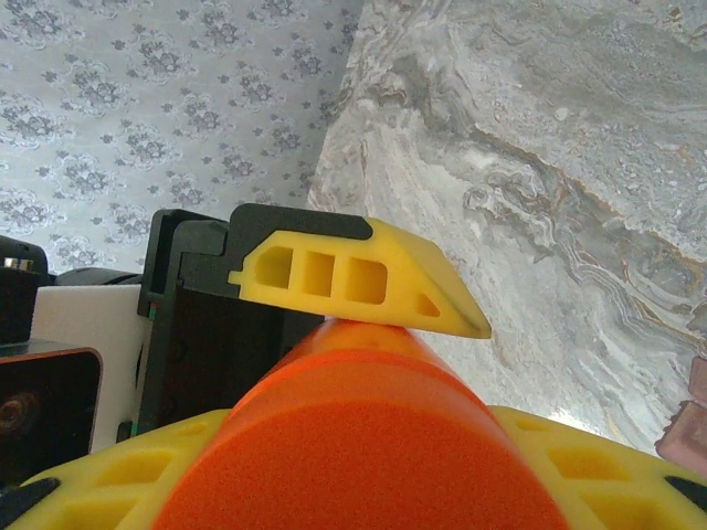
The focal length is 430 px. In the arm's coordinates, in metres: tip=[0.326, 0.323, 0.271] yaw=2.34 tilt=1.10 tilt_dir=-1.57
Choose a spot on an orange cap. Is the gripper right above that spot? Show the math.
Orange cap: pixel (361, 433)
Where the gripper would land: right of the picture
Gap right in the picture ≈ 0.039 m (measured parallel to the ground, though from here the point appears left of the landing spot)
Gap up in the picture ≈ 0.006 m
Picture right, in the arm's axes = (cos(yaw), sin(yaw)) = (cos(2.34), sin(2.34)) = (-0.696, 0.718)
Picture up, in the arm's axes = (-sin(yaw), cos(yaw)) = (-0.718, -0.696)
Move = gap right × picture right + gap up × picture up = 0.039 × (-0.696, 0.718) + 0.006 × (-0.718, -0.696) = (-0.031, 0.024) m
Target = tip + move = (0.326, 0.323) + (-0.031, 0.024) = (0.295, 0.347) m
Distance to move = √((-0.031)² + 0.024²) = 0.039 m
Lined up (within 0.02 m)? 0.039 ≥ 0.02, so no
